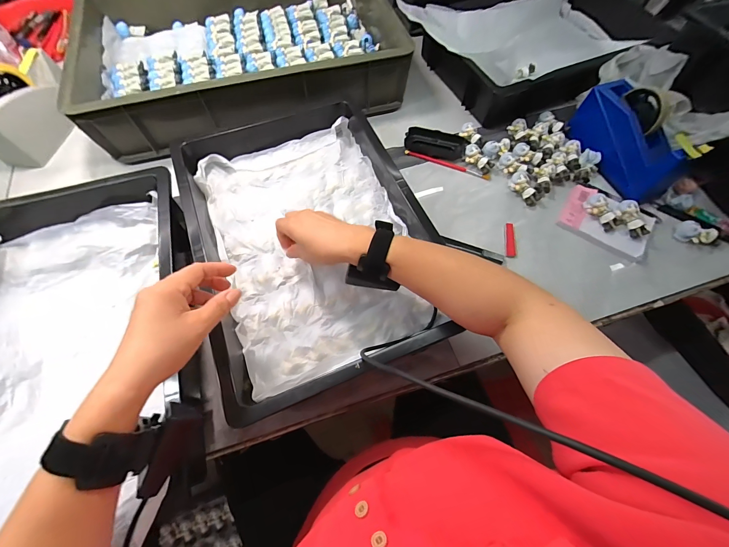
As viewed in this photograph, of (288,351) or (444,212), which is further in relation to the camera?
(444,212)

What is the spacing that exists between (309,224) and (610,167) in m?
0.481

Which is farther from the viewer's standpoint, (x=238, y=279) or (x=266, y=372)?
(x=238, y=279)

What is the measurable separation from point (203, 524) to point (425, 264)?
87.6 cm

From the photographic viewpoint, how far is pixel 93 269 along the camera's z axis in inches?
17.80

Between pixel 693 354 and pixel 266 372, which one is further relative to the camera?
pixel 693 354

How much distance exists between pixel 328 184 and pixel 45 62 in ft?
1.835

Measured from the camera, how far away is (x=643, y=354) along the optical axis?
59.5 cm

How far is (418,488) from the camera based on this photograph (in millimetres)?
239

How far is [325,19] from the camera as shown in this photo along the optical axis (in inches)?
26.30

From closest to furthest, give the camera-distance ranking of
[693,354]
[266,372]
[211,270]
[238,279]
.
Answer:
[211,270], [266,372], [238,279], [693,354]

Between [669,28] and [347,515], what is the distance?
81.7 cm

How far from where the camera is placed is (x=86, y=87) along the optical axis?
0.516 metres

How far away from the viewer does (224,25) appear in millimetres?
655

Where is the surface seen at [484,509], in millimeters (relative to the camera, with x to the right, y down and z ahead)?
(77, 152, 201)

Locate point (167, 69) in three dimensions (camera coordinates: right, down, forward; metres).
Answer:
(-0.374, -0.387, 0.594)

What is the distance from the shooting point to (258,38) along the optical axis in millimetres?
641

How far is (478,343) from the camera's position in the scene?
1.443 ft

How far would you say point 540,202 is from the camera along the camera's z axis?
1.678 feet

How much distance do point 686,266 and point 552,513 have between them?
0.450 m

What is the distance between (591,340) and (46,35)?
1162mm

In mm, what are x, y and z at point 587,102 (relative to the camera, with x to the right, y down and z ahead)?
(369, -283, 517)

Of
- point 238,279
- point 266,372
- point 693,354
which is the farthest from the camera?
point 693,354
